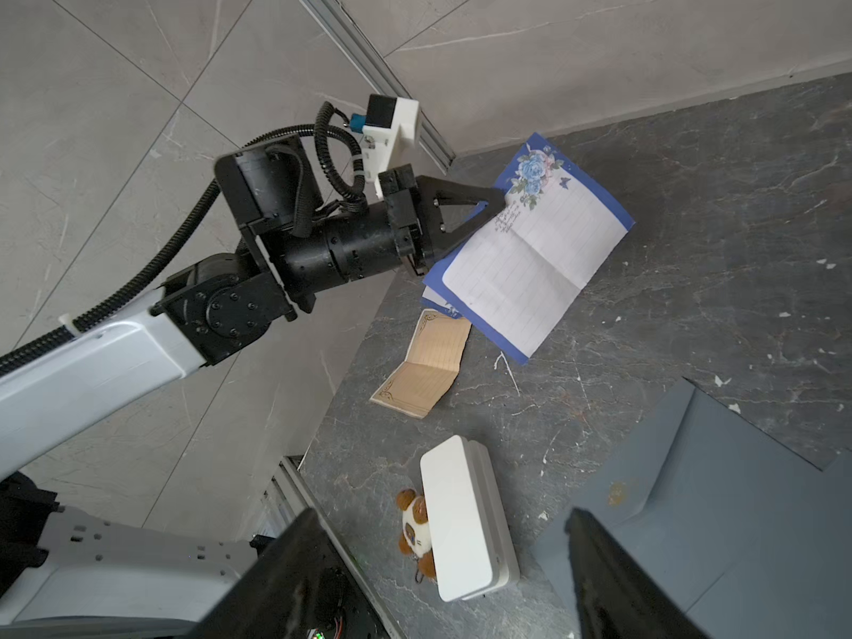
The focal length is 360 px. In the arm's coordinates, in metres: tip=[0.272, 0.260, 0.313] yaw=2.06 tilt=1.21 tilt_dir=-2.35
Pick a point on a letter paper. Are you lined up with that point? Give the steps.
Letter paper: pixel (534, 260)
Going straight down, the gripper lands at: (680, 581)
Gap right in the image ≈ -0.016 m
Gap up in the image ≈ 0.213 m
Image right, in the arm's axes = (cos(yaw), sin(yaw)) = (cos(2.06), sin(2.06)) = (-0.470, 0.883)
Image up, in the arm's axes = (-sin(yaw), cos(yaw)) = (-0.883, -0.470)
Move = gap right · image right + gap up · image up = -0.016 · (-0.470, 0.883) + 0.213 · (-0.883, -0.470) = (-0.181, -0.114) m
New position = tip + move = (0.272, 0.260) + (-0.181, -0.114) = (0.091, 0.146) m
Distance to move = √((-0.181)² + (-0.114)²) = 0.214 m
Lined up (within 0.02 m)? 0.214 ≥ 0.02, so no
